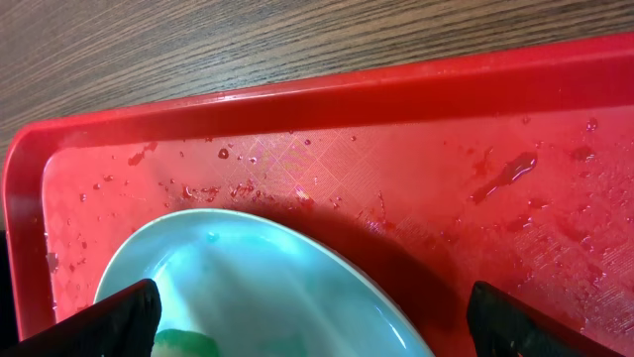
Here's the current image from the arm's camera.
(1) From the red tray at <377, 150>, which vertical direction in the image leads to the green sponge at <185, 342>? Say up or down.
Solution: Down.
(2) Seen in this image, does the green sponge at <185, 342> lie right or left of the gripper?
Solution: Left.
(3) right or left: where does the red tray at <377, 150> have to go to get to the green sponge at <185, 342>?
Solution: Left.
